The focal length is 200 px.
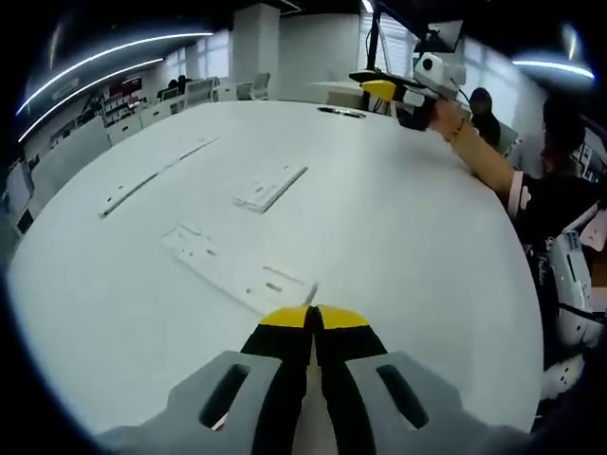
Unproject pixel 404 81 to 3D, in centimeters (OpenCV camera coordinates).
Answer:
(16.0, -24.2, 25.0)

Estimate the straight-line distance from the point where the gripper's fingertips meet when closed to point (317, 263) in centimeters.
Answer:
5.5

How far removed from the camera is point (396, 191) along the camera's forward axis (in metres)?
0.264

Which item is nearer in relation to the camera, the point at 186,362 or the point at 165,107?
the point at 186,362

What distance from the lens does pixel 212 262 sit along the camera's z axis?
6.62 inches

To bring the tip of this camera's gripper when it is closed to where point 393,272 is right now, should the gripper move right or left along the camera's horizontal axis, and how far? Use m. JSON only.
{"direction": "right", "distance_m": 0.078}

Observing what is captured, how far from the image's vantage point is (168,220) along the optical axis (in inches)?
8.13

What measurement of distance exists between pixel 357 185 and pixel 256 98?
3.656 meters

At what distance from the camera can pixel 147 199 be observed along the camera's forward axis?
0.239 m

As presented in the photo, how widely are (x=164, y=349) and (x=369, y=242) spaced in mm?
215

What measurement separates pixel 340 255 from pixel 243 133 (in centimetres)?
38.9

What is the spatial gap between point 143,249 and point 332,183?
0.849 ft

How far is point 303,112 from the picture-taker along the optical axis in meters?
0.583

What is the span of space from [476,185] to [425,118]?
0.182 m

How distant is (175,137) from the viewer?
441 millimetres

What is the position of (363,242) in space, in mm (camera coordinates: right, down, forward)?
(53, 20, 196)

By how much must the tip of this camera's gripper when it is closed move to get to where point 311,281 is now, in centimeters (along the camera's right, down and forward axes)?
(0.3, -0.2, 3.8)

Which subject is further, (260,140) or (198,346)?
(260,140)

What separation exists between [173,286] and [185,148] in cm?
36.1

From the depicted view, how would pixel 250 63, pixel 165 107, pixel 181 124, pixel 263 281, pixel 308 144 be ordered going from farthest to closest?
pixel 250 63 > pixel 165 107 > pixel 181 124 > pixel 308 144 > pixel 263 281

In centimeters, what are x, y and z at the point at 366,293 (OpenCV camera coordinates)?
(4.6, 5.9, 15.5)

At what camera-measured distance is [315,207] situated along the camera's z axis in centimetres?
23.4

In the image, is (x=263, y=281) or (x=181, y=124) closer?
(x=263, y=281)

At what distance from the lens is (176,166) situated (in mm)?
310

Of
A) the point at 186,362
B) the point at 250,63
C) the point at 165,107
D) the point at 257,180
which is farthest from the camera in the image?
the point at 250,63

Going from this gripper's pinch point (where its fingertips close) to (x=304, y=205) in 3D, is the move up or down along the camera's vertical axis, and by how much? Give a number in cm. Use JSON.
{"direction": "up", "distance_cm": 7.1}

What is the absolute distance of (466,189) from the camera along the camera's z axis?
0.968 feet
